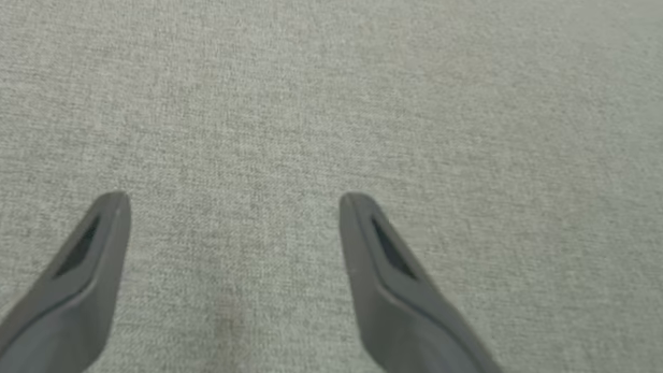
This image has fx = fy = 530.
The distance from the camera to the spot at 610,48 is 31 centimetres.
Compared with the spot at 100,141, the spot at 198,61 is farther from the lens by 3 centimetres.
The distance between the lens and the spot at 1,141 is 14 centimetres.
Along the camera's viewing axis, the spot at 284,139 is 18 centimetres out.
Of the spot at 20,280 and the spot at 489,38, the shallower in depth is the spot at 20,280.
